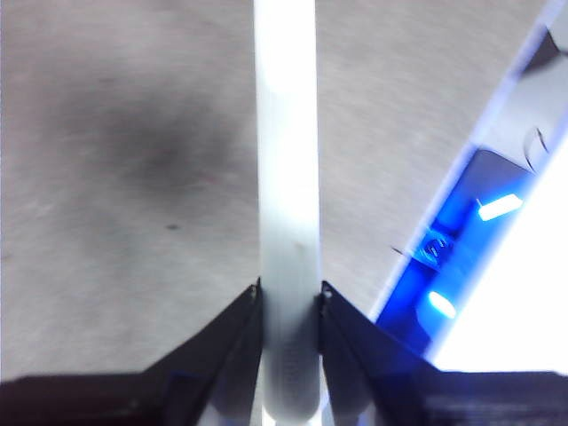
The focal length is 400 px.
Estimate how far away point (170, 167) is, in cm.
28.8
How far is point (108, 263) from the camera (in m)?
0.287
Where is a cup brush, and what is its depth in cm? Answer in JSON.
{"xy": [287, 177], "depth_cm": 11.3}
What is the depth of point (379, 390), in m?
0.071
